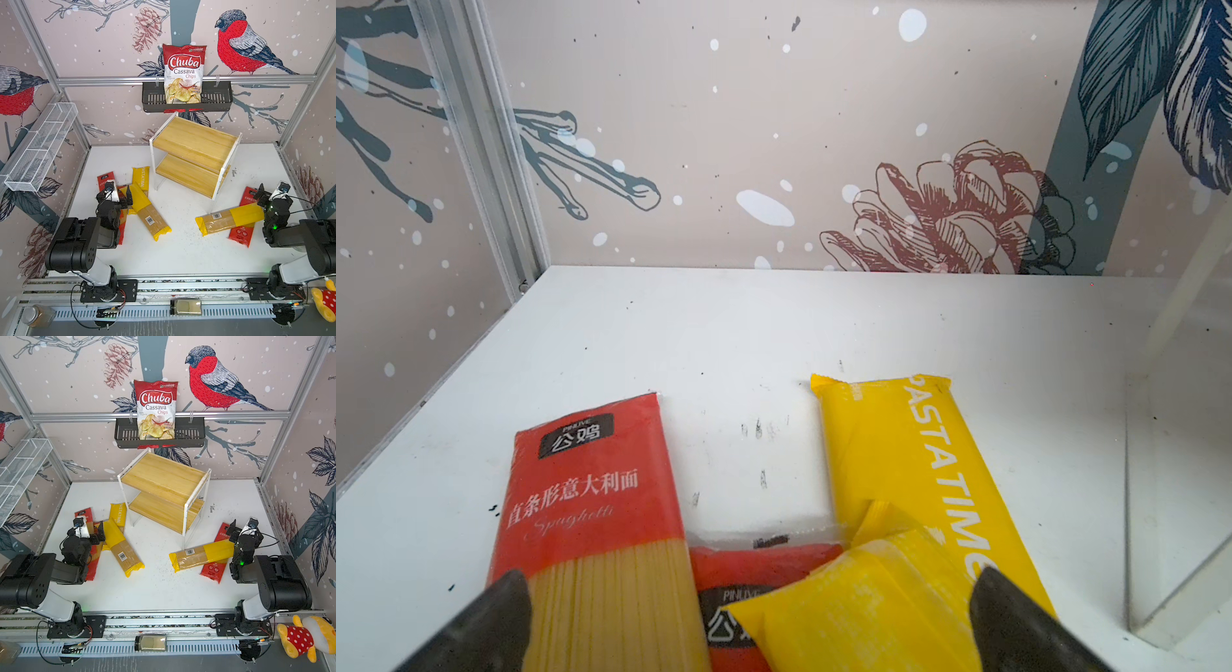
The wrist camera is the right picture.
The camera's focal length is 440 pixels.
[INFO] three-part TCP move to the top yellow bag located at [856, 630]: 0.04 m right, 0.05 m down and 0.02 m forward.
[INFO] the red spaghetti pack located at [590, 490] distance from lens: 0.21 m.
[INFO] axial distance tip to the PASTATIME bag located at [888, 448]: 0.13 m.
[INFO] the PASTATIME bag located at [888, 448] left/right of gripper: Right.
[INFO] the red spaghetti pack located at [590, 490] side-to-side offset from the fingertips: 0.07 m left.
